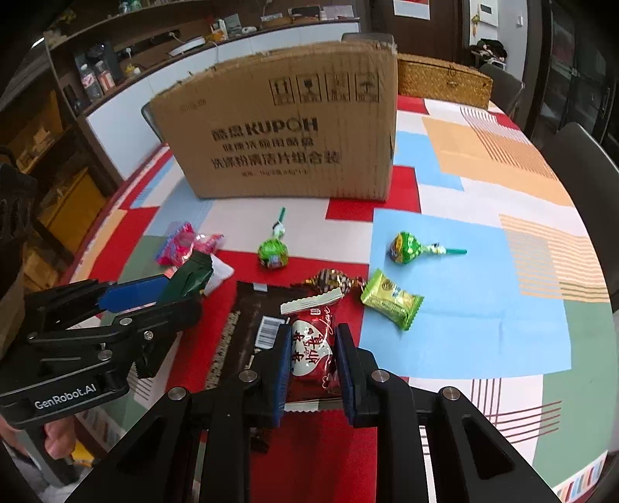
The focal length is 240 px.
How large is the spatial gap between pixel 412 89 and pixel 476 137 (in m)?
0.209

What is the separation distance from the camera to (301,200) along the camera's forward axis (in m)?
0.247

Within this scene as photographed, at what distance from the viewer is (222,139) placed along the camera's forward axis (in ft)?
0.627

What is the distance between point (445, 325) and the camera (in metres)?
0.158

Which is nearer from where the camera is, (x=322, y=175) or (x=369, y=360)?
(x=369, y=360)

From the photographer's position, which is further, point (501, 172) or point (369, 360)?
point (501, 172)

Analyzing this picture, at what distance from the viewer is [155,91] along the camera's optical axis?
2.412ft

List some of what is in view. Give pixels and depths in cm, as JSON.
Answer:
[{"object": "green packet", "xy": [189, 277], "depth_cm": 12.9}, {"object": "dark brown bar wrapper", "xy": [247, 325], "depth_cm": 16.5}, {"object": "yellow-green candy pack", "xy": [390, 298], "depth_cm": 16.1}, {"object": "round patchwork table", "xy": [483, 271], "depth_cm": 17.5}, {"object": "foil-wrapped sweet", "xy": [328, 279], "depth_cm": 17.6}, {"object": "wicker basket", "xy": [440, 79], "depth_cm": 35.4}]

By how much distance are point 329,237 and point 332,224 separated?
16mm

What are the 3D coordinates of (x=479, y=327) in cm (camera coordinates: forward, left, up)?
(15.1, -13.1, -4.8)

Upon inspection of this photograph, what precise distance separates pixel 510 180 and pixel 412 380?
0.997 ft

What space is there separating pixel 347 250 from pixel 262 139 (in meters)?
0.126

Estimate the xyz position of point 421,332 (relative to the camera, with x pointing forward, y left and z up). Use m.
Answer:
(0.159, -0.080, -0.049)

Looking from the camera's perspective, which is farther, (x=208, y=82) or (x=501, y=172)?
(x=501, y=172)

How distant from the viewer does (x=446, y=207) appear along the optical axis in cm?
21.9

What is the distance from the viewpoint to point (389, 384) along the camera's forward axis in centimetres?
7.0

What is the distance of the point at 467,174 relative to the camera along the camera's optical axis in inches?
9.63

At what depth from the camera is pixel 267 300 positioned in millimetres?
177
